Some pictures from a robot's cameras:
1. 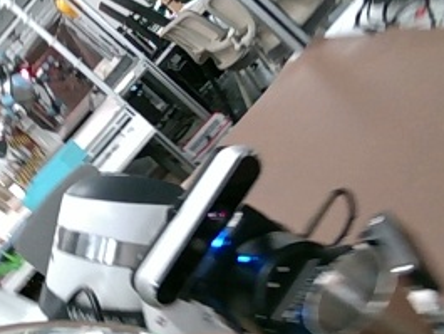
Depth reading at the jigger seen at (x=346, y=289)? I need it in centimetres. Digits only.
34.1
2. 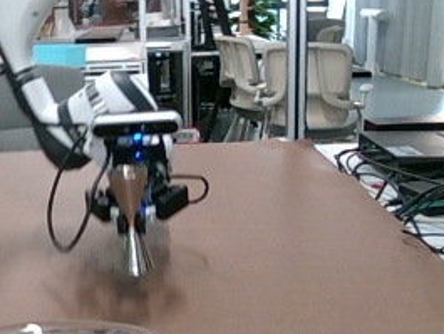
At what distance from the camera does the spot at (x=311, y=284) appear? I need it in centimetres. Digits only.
84.5
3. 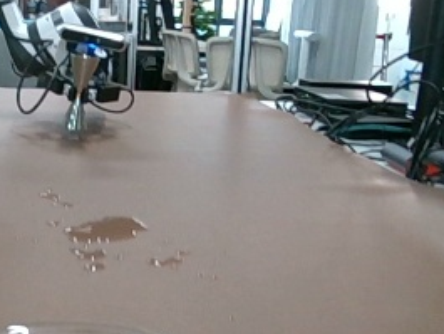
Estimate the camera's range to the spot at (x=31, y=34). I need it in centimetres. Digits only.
116.5
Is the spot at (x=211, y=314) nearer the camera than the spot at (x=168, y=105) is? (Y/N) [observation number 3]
Y.
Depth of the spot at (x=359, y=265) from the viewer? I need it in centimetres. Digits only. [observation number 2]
90.1
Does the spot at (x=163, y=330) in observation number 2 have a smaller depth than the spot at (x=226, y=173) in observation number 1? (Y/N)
N.
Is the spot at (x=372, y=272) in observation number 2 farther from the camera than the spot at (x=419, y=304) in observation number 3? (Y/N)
Y.
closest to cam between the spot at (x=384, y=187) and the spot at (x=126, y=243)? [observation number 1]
spot at (x=126, y=243)
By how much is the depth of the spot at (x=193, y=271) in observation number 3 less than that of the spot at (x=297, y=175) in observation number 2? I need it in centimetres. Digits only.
78.4
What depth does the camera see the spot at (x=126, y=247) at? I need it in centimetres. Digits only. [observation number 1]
41.1
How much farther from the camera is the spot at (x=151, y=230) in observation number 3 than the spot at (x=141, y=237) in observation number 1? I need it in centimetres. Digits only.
23.8
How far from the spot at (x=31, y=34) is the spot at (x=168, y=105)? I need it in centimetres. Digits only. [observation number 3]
43.6
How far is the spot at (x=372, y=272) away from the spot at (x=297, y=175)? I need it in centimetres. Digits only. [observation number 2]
47.2
